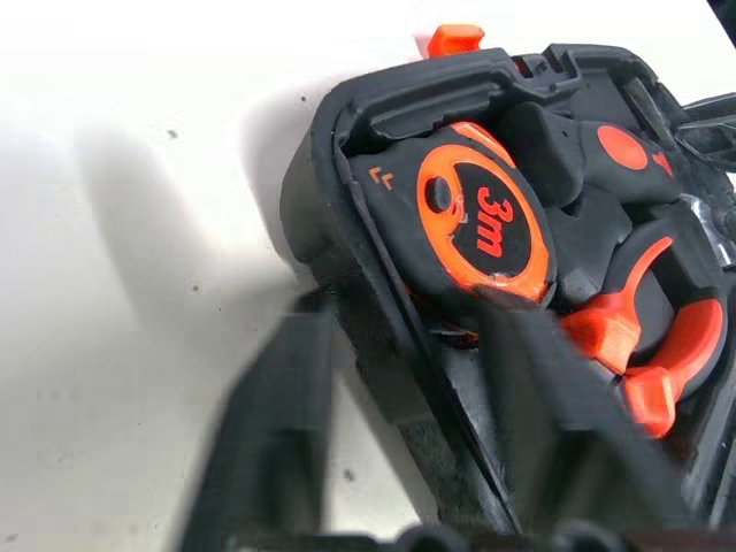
Check whether the distance from the camera to the spot at (142, 437) exceeds 13 centimeters. (yes/no)
Answer:
No.
does the spot at (212, 296) exceed 20 centimeters in distance from the camera
(yes/no)
Answer:
No.
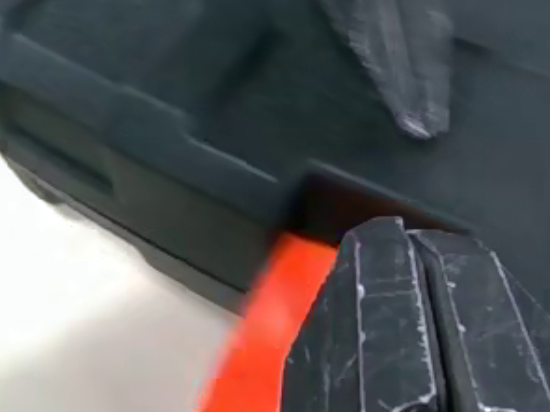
Check whether the distance from the camera to the spot at (174, 129) exceeds 30 centimeters. (yes/no)
Answer:
No.
does the spot at (455, 187) exceed 7.9 centimeters in distance from the camera
(yes/no)
Answer:
Yes.
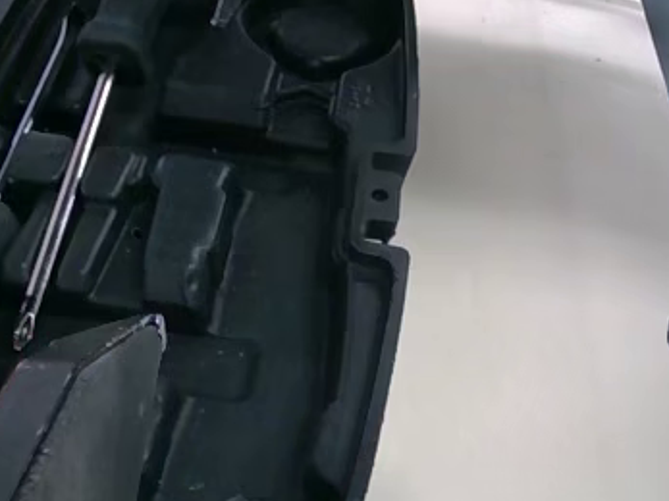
Check whether the distance from the camera to the spot at (500, 419) exceeds 9 centimeters. (yes/no)
Answer:
Yes.
does the spot at (324, 467) exceed 10 centimeters in distance from the camera
(yes/no)
Answer:
Yes.
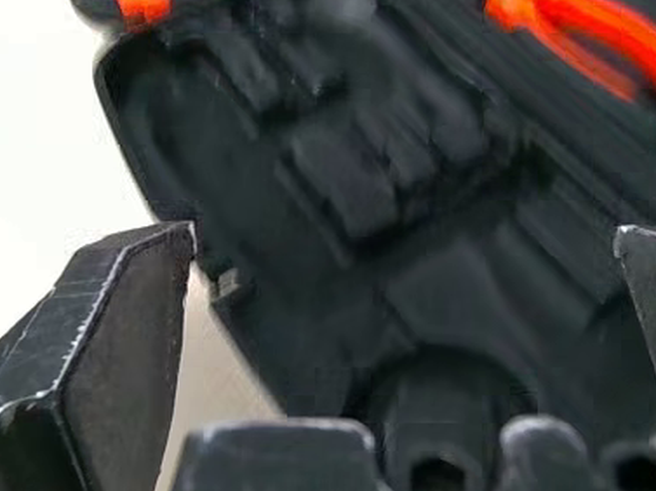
Check whether the distance from the camera to the spot at (272, 364) exceeds 8.8 centimeters. (yes/no)
Answer:
Yes.
does the spot at (60, 286) exceed 5.4 centimeters in distance from the camera
(yes/no)
Answer:
Yes.
